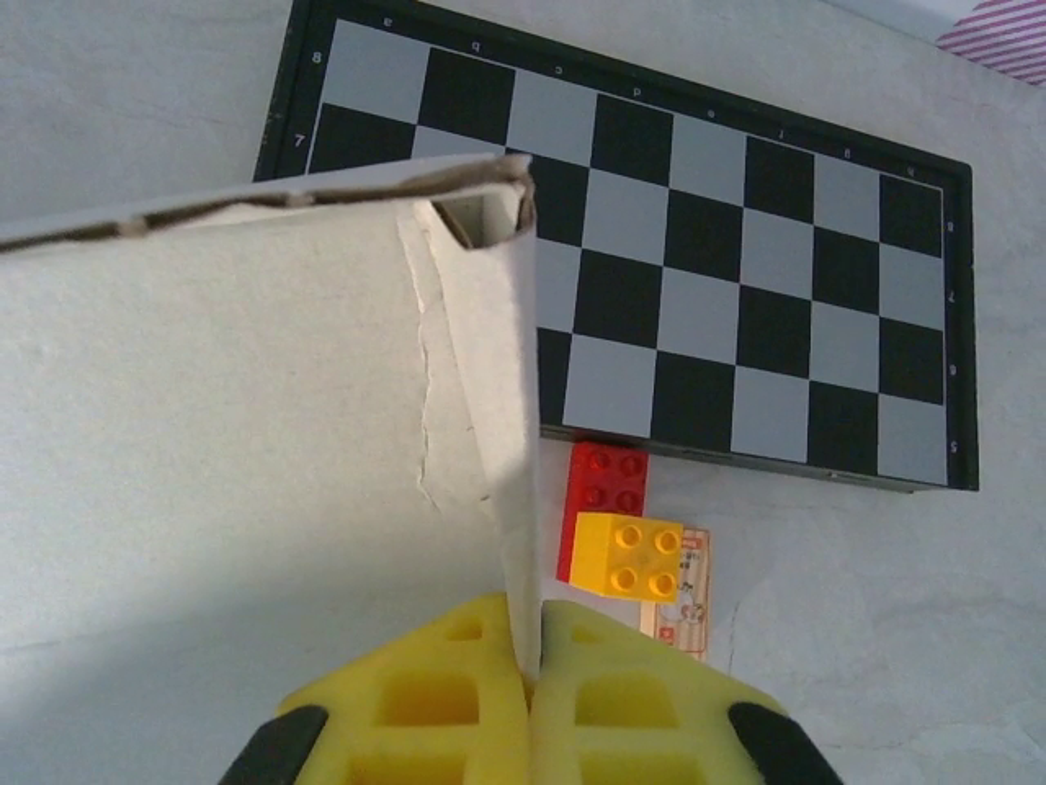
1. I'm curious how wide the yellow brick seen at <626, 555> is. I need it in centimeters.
Somewhere near 3.1 cm.
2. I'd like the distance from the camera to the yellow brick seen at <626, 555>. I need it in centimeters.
Looks like 24.8 cm.
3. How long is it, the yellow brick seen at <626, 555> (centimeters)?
4.4 cm or so.
